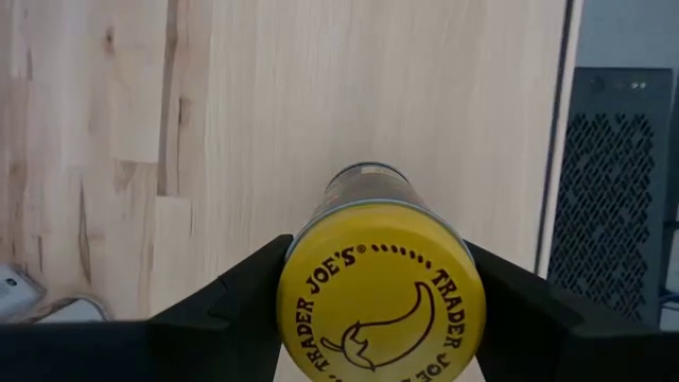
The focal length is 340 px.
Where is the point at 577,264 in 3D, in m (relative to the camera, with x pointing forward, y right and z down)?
(0.516, 0.358, 0.107)

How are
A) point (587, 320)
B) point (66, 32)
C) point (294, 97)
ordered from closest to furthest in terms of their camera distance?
point (587, 320)
point (294, 97)
point (66, 32)

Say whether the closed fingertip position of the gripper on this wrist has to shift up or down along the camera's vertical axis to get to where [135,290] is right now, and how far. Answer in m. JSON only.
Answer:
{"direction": "down", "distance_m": 0.077}

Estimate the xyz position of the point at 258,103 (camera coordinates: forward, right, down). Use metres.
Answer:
(0.189, -0.046, -0.050)

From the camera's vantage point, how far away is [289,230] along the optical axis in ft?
0.638

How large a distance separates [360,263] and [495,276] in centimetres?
3.3

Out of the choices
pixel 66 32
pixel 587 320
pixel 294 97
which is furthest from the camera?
pixel 66 32

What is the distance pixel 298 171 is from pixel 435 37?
0.353 feet

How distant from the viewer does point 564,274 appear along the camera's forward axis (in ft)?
1.692

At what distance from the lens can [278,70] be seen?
0.189 meters

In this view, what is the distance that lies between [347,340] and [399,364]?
13 millimetres

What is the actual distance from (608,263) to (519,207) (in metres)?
0.448

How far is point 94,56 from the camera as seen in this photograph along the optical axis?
320 millimetres

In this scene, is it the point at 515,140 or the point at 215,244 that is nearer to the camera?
the point at 515,140

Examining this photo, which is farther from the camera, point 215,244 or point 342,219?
point 215,244

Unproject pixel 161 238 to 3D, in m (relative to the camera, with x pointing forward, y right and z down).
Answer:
(0.335, -0.176, 0.044)

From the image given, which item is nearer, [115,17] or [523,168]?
[523,168]

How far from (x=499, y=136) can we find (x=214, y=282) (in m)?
0.180

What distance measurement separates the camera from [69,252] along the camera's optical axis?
33.1 cm

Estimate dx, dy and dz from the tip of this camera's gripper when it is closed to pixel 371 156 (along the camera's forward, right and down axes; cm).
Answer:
(8.5, 0.7, -3.9)

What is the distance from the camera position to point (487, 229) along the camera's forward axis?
201mm

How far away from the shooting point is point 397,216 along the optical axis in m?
0.073

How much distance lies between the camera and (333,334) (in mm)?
77

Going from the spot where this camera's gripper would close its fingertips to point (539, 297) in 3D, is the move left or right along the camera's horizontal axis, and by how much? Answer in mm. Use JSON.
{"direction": "right", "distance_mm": 29}

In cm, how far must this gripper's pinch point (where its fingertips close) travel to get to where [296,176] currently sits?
9.5

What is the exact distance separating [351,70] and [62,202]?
0.316 metres

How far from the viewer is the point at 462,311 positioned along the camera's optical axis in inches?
2.91
